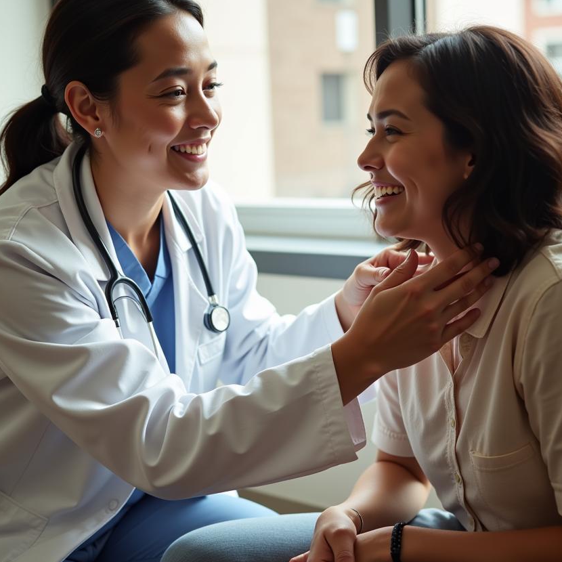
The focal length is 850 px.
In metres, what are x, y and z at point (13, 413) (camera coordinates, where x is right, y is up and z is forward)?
(-0.42, -0.21, 1.33)

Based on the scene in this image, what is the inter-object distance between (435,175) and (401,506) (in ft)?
1.63

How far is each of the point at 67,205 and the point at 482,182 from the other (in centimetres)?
68

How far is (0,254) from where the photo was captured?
127 centimetres

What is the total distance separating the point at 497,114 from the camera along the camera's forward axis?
1100mm

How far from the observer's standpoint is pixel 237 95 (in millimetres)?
3784

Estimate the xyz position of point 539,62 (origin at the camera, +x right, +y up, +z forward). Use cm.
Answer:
(34, 28, 112)

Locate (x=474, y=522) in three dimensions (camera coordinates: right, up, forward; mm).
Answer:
(260, -325, 1157)

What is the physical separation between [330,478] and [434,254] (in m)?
1.11

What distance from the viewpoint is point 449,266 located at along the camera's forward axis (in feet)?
3.62

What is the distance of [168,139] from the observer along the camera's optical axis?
145 cm

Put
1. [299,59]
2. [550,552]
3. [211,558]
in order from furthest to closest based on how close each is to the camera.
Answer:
[299,59] → [211,558] → [550,552]

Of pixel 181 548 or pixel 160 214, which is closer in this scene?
pixel 181 548

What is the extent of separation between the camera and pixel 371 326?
1113 mm

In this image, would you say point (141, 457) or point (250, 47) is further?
point (250, 47)

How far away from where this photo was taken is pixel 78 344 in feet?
4.06

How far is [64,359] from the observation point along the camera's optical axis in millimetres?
1220

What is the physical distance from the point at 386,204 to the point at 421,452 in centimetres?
37

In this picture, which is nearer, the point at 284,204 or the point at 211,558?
the point at 211,558

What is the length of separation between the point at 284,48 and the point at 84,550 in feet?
13.0

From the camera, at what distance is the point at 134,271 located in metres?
1.51

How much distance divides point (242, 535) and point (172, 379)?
9.9 inches

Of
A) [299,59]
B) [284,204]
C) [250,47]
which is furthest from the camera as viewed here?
[299,59]
